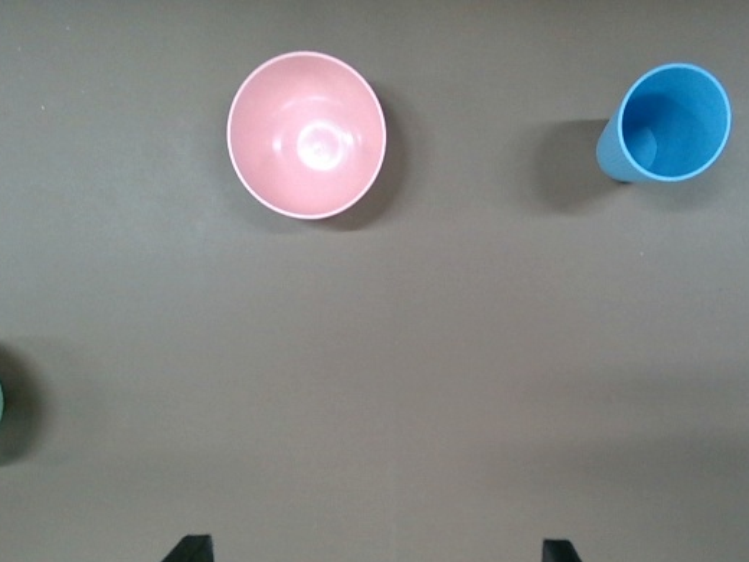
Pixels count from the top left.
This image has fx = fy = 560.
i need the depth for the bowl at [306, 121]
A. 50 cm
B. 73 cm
A. 50 cm
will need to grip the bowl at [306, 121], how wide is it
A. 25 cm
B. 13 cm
B. 13 cm
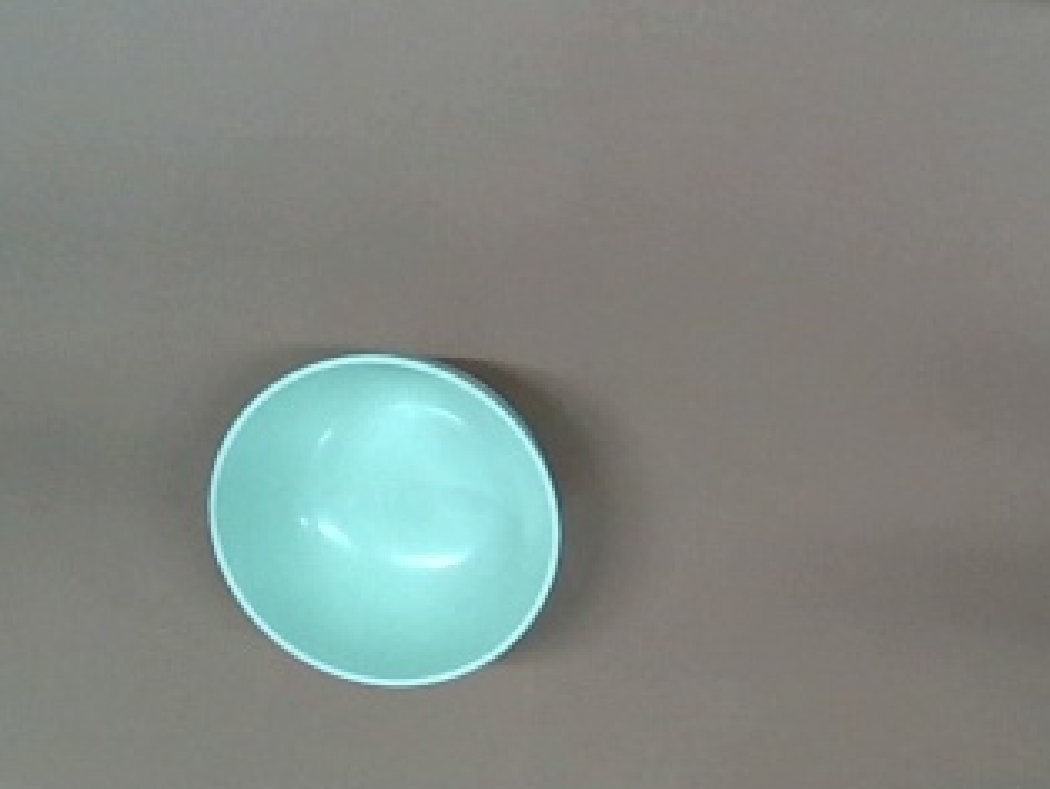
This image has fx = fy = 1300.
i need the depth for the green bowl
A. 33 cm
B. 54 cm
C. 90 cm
B. 54 cm
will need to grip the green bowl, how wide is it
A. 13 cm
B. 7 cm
A. 13 cm
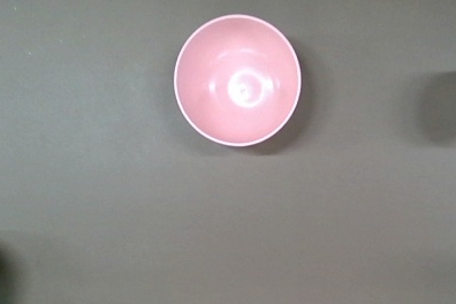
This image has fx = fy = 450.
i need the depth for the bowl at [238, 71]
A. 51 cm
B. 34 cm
A. 51 cm
